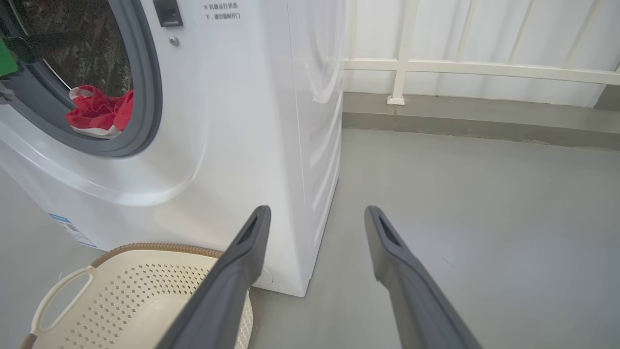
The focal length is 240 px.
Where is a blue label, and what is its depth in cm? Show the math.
Position in the image: (67, 228)
Endpoints: (56, 215), (90, 247)
Apparent span = sqrt((90 - 56)**2 + (247 - 215)**2) = 47 px
Actual span ~ 10.0 cm
Depth = focal length * actual span / apparent span = 240 * 10.0 / 47 = 51.1 cm
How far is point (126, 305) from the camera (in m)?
0.406
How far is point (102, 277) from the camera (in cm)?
37.4
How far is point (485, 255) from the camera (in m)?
0.475
